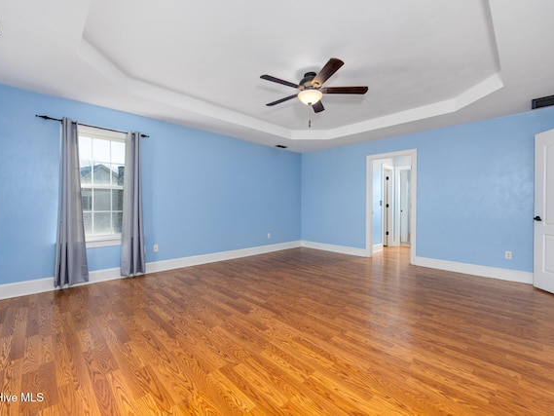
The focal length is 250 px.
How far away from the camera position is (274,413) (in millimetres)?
1387

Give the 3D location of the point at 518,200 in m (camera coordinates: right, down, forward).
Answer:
(3.70, -0.12, 3.96)

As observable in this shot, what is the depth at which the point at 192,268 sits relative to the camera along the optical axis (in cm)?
442

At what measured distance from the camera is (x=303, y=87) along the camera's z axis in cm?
275

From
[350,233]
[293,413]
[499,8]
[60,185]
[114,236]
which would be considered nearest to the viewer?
[293,413]

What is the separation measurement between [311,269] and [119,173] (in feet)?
11.9

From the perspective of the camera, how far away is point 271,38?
236 centimetres

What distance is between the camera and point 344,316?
2647 mm

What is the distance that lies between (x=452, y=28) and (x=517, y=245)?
11.4 feet

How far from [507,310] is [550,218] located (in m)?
1.60

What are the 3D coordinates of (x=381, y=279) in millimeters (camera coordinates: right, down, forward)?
(1641, 1129, 4003)

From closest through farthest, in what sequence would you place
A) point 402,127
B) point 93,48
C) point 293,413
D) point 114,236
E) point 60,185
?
point 293,413
point 93,48
point 60,185
point 114,236
point 402,127

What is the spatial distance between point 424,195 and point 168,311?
4.77 metres

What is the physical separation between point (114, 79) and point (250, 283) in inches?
124

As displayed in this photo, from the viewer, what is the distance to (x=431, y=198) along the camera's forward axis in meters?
4.78

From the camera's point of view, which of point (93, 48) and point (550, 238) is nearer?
point (93, 48)

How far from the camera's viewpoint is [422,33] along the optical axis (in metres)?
2.33

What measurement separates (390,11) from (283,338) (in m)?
2.87

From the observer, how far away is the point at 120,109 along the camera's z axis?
3.66m

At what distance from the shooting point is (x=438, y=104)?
397cm

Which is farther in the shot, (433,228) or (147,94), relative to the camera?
(433,228)

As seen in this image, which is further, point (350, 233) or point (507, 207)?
point (350, 233)

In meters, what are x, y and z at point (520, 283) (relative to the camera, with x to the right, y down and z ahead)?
(3.61, 1.13, 3.84)
